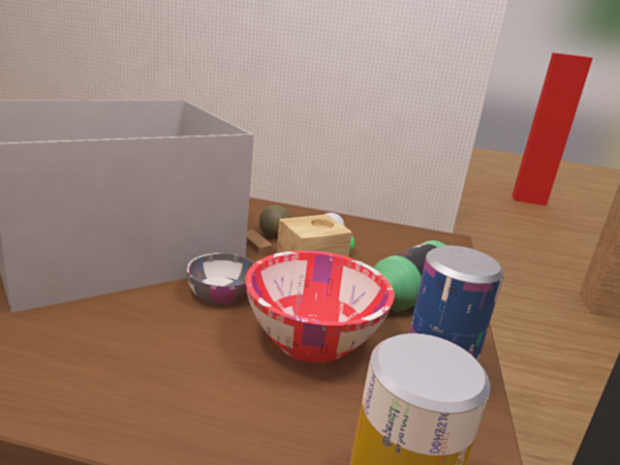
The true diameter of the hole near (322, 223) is 30 millimeters.
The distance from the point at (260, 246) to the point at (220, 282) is 104 millimeters.
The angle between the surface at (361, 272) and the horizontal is 78°.
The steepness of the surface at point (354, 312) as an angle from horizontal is 56°.
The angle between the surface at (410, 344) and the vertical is 90°.
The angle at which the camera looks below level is 23°.
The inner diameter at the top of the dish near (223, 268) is 76 millimeters.
